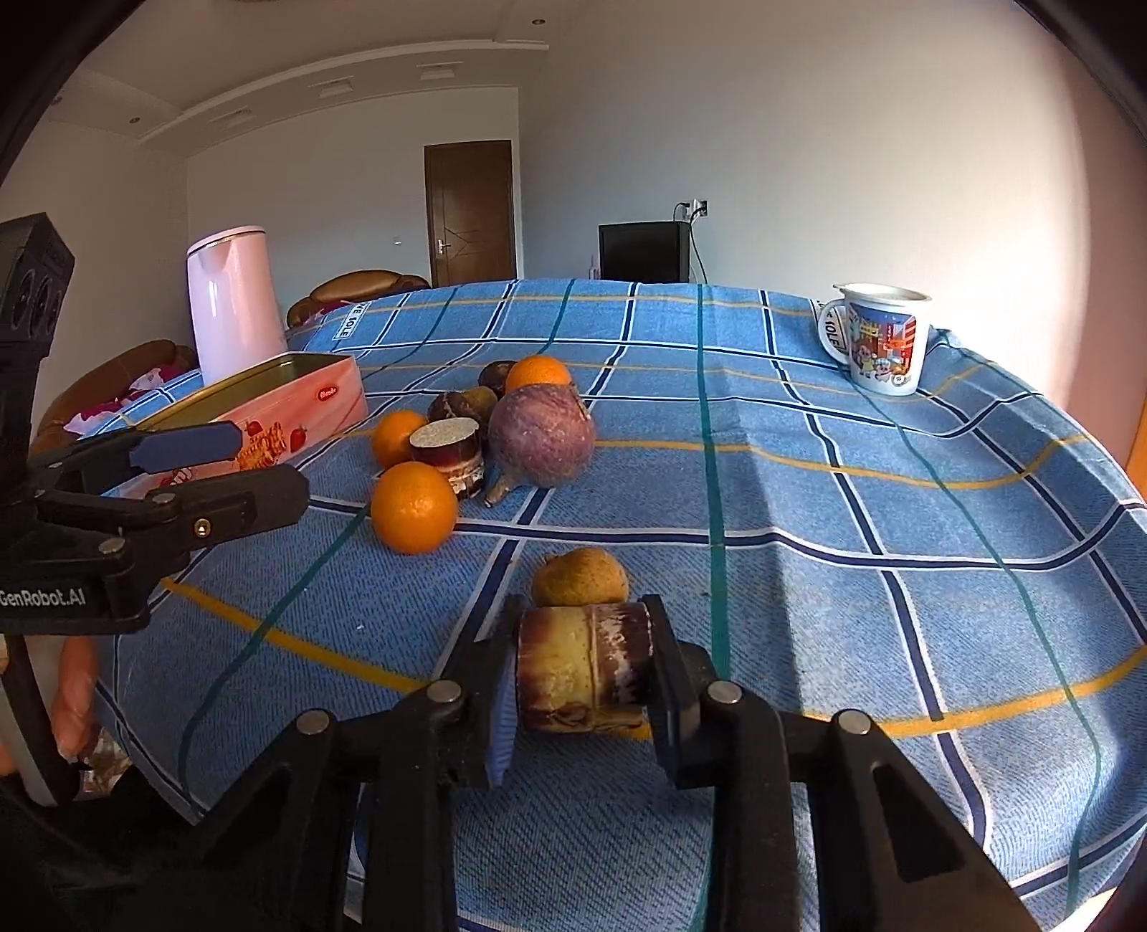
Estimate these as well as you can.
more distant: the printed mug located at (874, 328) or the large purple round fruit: The printed mug.
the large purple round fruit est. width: 0.046 m.
